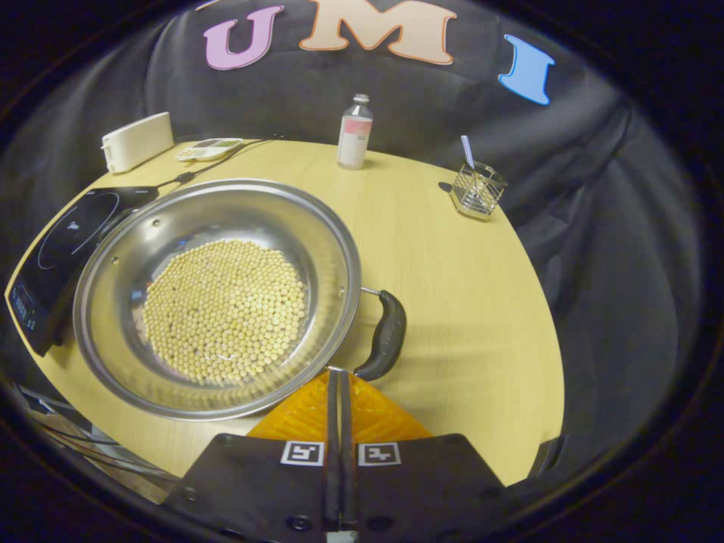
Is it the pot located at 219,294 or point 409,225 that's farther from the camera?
Point 409,225 is the farther one.
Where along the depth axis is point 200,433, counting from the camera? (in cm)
Somewhere near 11.9 centimetres.
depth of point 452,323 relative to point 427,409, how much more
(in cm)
By about 7.1 centimetres.
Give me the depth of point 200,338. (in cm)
The camera is 17.2 centimetres from point 200,338.
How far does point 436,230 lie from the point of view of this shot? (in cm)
Roughly 36.7 centimetres from the viewpoint.
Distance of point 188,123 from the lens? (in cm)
I'd say 50.0 centimetres.
